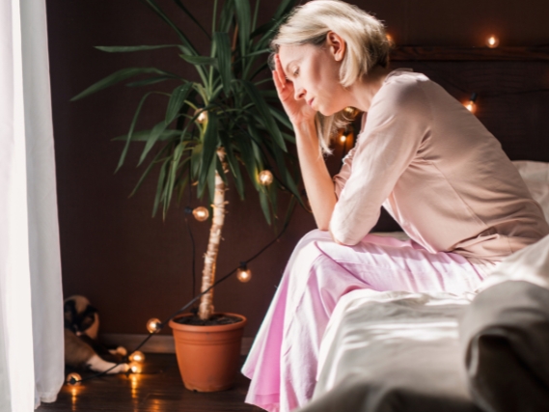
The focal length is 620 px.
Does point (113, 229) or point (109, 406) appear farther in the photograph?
point (113, 229)

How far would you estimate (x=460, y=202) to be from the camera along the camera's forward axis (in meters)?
1.61

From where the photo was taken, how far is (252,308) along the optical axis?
296 cm

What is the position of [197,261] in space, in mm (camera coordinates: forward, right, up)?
(2977, -365, -266)

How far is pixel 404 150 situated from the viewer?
5.15 ft

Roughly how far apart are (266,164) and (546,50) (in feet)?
4.43

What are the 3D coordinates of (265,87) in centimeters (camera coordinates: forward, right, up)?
(286, -4, 55)

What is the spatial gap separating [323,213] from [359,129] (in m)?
0.86

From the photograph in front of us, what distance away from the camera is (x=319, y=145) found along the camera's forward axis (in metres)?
2.17

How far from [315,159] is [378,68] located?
38 cm

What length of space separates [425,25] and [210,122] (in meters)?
1.18

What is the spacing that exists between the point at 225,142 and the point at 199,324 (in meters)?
0.73

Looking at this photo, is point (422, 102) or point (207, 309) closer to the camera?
point (422, 102)

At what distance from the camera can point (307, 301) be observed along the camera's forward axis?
154 cm

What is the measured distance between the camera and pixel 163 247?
2.98m

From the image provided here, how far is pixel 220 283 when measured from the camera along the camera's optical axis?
9.76ft

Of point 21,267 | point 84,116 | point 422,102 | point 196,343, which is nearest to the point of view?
point 422,102

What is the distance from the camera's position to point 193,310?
9.81 ft

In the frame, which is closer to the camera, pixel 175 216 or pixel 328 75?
pixel 328 75

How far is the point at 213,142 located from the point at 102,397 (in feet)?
3.38

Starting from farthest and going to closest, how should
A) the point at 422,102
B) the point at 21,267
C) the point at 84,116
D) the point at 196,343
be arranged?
the point at 84,116 > the point at 196,343 > the point at 21,267 > the point at 422,102

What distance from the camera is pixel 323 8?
1.84 meters

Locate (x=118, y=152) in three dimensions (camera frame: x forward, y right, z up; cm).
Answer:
(297, -74, 25)
